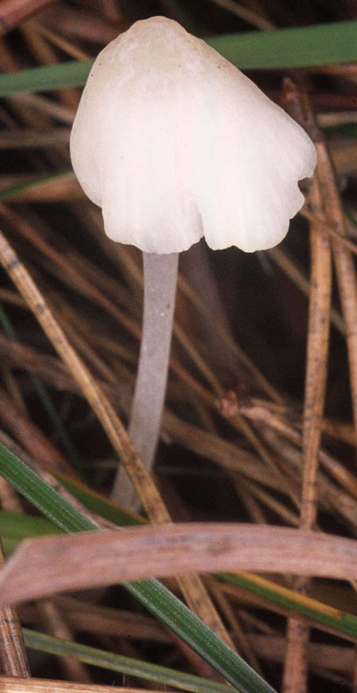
(1) What's the distance to the mushroom at x=180, y=172 from the camera position? Roughly is fine.
Solution: 8 cm
(2) is the camera less than 3.5 cm away from the spot at pixel x=80, y=551
Solution: no
(3) From where this photo was taken, how far away is the mushroom stem at x=150, y=366? Roughly is fine.
Solution: 10 cm
